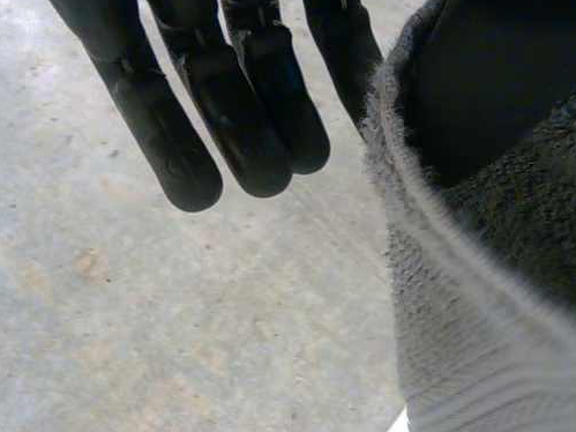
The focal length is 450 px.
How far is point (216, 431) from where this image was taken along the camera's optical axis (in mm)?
541

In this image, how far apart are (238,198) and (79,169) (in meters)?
0.202

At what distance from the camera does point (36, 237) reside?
1.841 ft

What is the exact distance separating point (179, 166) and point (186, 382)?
0.482 m

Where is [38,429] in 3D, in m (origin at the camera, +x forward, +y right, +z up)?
(0.523, -0.275, -0.235)

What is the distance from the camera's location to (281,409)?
55.3 centimetres

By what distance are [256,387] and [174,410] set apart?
0.317 feet

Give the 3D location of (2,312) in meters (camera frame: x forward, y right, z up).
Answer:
(0.541, -0.328, -0.111)

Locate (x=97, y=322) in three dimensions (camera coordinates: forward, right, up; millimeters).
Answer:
(550, -224, -125)

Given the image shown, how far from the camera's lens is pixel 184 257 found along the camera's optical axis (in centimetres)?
57.5

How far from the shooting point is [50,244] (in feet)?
1.841

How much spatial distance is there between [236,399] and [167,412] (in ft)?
0.257

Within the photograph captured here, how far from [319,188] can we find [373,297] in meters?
0.160

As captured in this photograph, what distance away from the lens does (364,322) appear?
0.584 meters

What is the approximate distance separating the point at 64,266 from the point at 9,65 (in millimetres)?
277

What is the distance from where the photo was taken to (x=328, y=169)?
619 mm

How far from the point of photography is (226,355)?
558mm

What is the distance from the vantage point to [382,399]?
56.8cm
